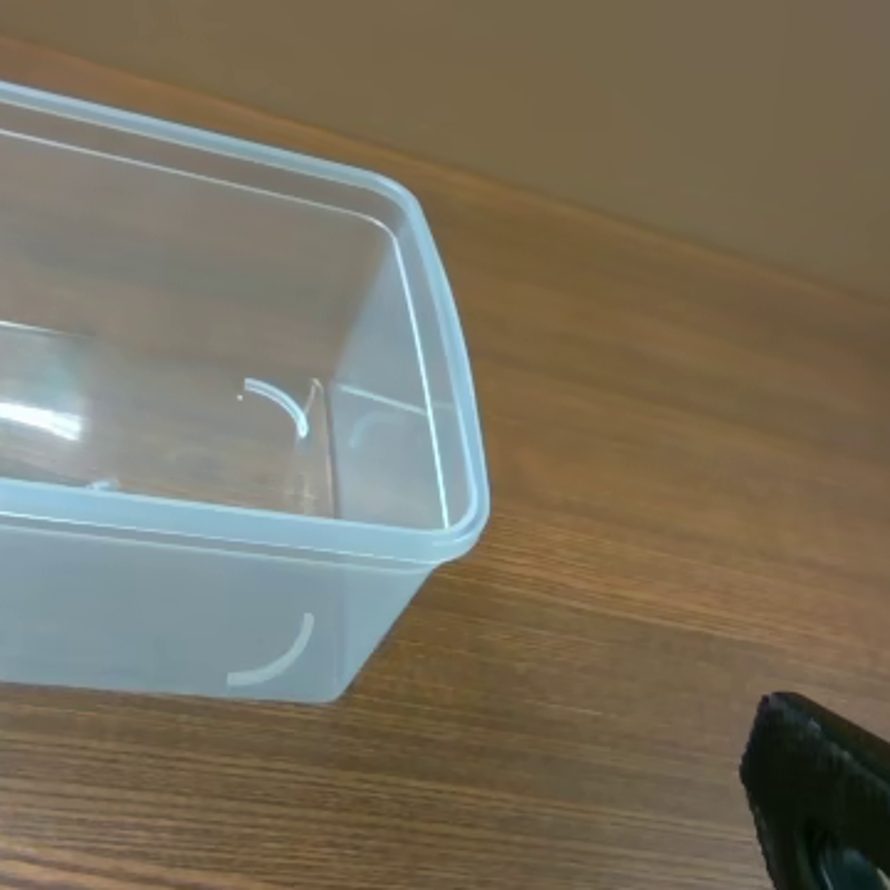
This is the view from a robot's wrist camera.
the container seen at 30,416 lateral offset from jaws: Left 0.132 m
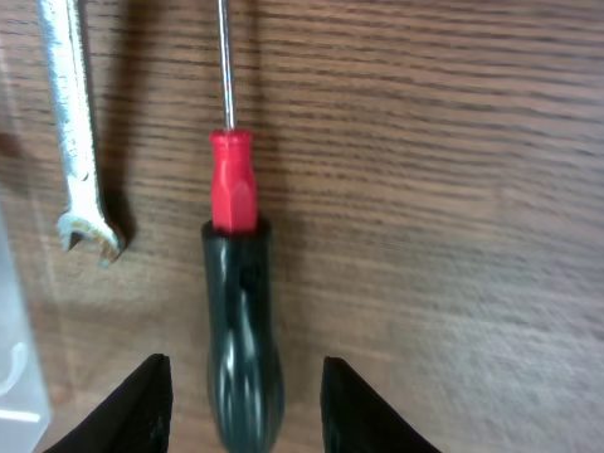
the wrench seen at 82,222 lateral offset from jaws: Left 0.045 m
